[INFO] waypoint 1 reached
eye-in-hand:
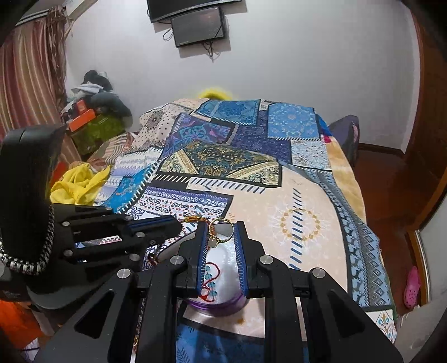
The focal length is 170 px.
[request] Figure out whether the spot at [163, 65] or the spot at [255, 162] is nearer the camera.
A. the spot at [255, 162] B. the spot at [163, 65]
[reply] A.
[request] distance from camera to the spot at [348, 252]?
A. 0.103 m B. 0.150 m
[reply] B.
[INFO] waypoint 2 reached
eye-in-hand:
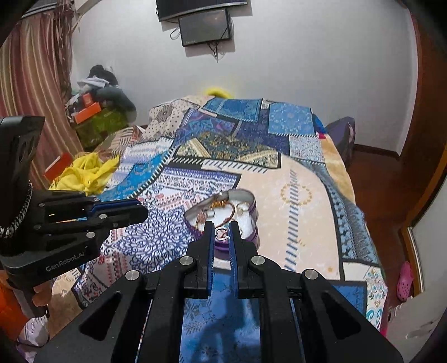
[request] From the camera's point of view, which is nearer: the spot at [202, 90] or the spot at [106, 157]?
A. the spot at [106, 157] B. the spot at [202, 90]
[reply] A.
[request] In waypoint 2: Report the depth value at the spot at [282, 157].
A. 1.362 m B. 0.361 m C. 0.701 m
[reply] B.
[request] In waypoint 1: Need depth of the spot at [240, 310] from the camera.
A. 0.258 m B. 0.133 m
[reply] B.
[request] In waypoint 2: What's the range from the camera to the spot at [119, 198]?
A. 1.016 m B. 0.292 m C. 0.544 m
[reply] B.
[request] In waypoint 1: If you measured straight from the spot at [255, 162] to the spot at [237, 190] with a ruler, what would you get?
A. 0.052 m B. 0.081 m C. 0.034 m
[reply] B.
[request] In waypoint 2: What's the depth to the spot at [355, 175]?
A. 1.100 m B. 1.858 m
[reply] A.
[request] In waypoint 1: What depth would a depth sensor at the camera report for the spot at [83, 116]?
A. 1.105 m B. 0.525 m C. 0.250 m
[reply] A.
